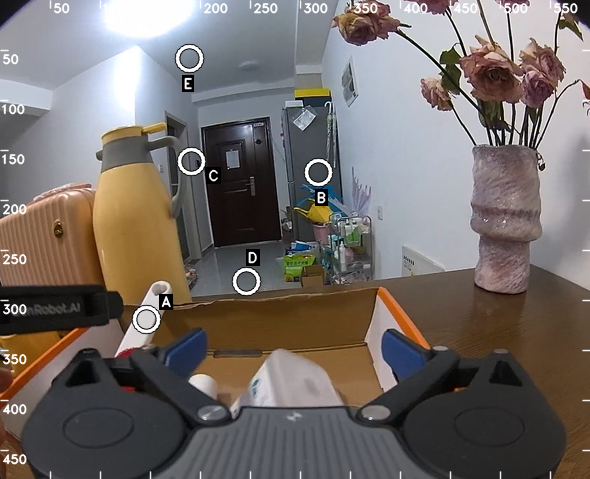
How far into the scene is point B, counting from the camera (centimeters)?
290
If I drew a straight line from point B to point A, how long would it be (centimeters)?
280
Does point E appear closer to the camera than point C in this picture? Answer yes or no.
yes
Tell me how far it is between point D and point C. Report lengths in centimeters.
225
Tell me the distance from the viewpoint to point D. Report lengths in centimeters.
299
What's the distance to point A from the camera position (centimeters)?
25
